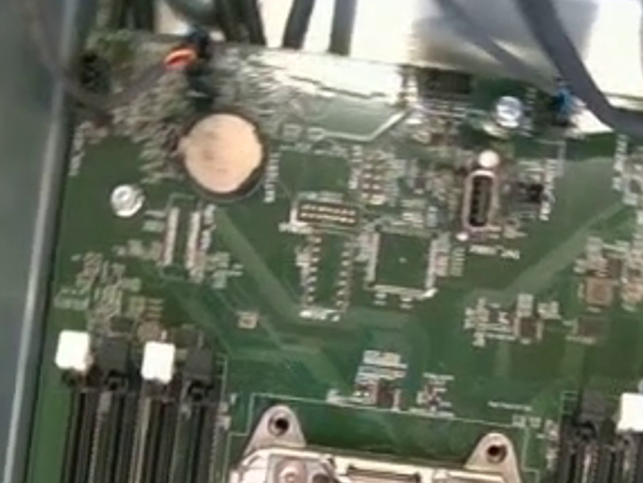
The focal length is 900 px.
1. what is distance of the surface at (603, 176) to the camera
Roughly is fine.
It's about 232 mm away.
2. Next, the distance between the surface at (641, 149) and the surface at (203, 248). Roughly is fine.
Just about 116 mm.
3. Tell me the distance between the surface at (122, 448) and the surface at (506, 266). Roughly is fine.
It's about 108 mm.
